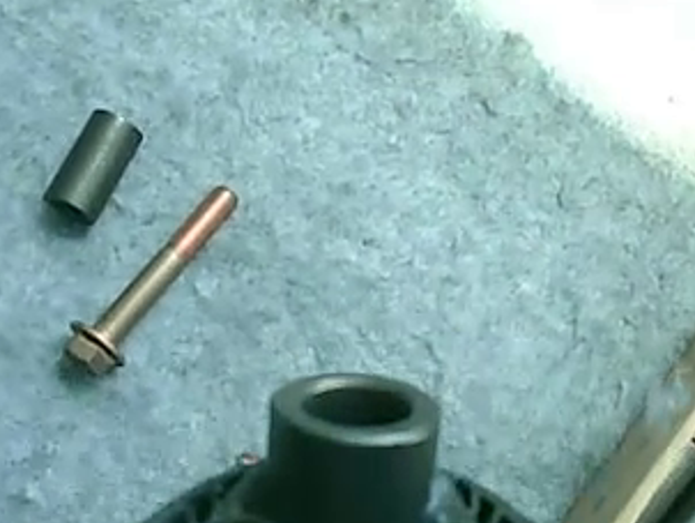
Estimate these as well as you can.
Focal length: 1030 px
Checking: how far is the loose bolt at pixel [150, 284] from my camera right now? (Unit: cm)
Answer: The camera is 33.2 cm from the loose bolt at pixel [150, 284].
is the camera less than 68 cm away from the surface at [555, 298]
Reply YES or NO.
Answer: YES
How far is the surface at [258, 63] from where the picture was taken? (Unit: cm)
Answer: Roughly 36.9 cm from the viewpoint.
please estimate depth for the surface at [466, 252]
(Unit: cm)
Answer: I'd say 36.0 cm.
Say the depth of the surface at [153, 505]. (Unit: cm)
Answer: It's roughly 32.3 cm from the lens.
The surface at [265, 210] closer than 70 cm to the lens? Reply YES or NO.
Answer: YES
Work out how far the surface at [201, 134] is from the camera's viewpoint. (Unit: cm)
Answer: Somewhere near 36.0 cm.
